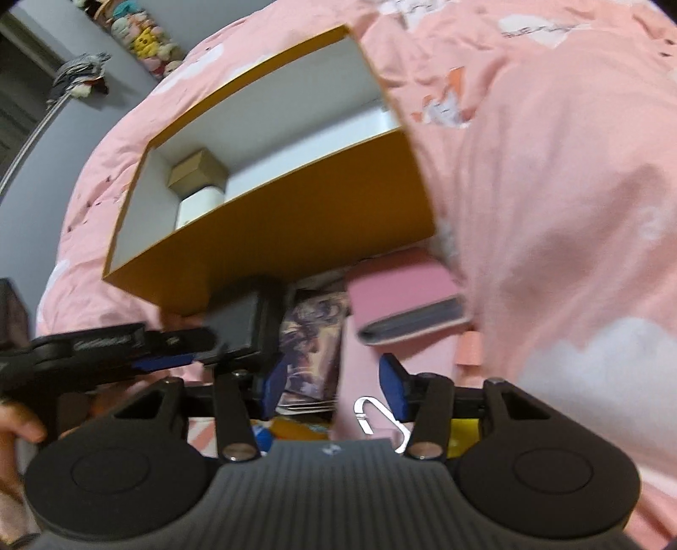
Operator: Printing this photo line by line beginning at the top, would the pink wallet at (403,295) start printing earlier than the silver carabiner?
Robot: Yes.
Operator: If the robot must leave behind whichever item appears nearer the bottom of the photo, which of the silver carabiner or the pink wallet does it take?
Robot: The pink wallet.
